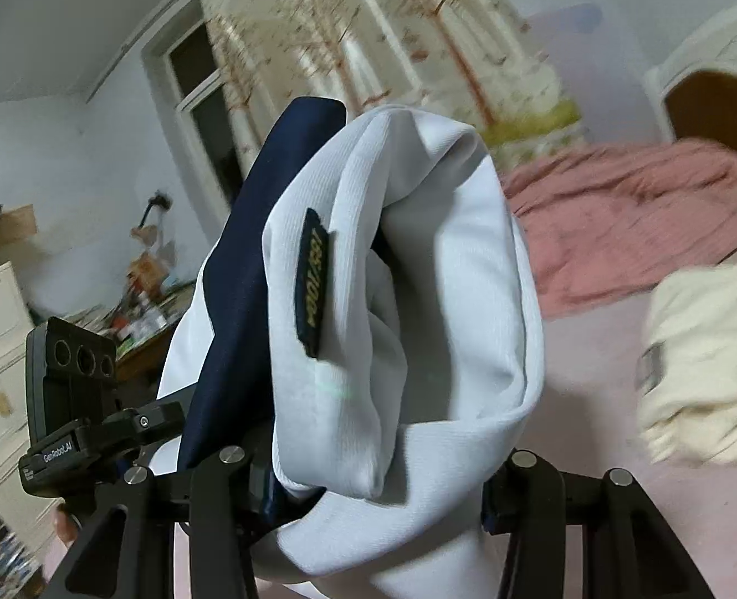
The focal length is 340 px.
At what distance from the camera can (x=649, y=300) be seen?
0.451 meters

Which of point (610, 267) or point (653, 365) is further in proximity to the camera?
point (610, 267)

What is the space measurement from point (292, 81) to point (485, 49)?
0.784 m

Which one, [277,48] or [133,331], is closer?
[277,48]

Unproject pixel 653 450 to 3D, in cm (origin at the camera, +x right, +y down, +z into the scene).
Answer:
(28.1, 14.9, 22.3)

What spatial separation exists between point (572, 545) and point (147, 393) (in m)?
1.964

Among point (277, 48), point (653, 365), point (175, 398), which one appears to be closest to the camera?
point (175, 398)

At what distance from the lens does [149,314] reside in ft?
4.708

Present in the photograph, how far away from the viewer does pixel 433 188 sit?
9.5 centimetres

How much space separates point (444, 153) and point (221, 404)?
0.100 m

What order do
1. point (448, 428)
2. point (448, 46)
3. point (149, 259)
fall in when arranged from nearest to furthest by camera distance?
point (448, 428), point (448, 46), point (149, 259)

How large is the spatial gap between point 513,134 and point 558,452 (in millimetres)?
1097

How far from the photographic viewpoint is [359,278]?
0.073 m

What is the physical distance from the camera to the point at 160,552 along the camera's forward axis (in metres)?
0.053

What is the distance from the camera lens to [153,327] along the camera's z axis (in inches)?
56.64

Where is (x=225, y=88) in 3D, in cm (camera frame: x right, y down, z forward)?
(-65.3, -95.6, 123.0)

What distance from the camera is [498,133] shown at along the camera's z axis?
107.2cm

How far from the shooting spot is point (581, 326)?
506 mm

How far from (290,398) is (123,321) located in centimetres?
174.5

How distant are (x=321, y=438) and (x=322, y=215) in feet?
0.158

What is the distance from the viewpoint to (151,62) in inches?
55.01

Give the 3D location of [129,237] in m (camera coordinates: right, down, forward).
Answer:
(-1.561, -0.403, 1.796)

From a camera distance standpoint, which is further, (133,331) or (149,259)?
(149,259)
